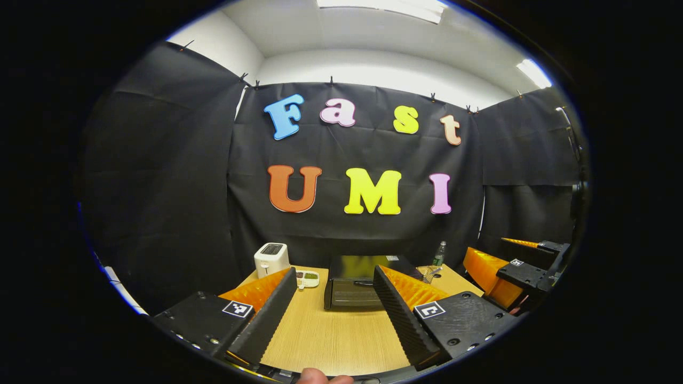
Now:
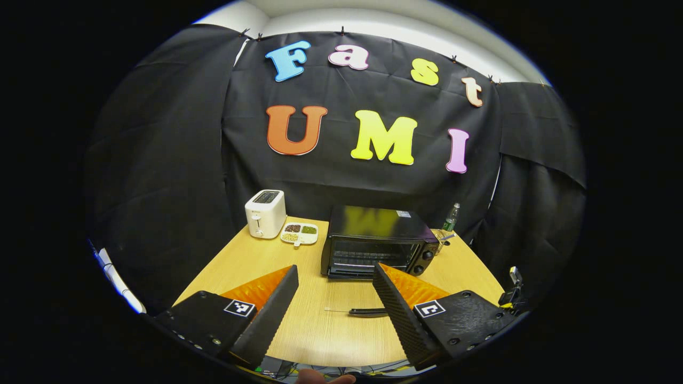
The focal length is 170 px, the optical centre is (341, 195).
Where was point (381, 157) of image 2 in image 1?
[371, 210]
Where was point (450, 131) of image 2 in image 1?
[432, 177]
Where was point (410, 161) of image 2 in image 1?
[397, 211]
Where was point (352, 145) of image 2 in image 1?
[345, 202]
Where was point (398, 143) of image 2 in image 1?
[385, 195]
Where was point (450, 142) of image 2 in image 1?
[433, 187]
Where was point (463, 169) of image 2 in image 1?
[447, 210]
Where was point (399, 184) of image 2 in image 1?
[389, 232]
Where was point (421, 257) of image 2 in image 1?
hidden
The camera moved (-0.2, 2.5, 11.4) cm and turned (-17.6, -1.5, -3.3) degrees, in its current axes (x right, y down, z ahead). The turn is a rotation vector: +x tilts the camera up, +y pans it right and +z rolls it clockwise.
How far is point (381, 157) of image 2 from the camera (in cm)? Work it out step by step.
In image 1: (371, 210)
Lens distortion: too large to triangulate
Depth by eye ≈ 80.9 cm
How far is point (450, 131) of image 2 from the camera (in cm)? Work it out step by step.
In image 1: (432, 177)
Lens distortion: too large to triangulate
Depth by eye ≈ 74.1 cm
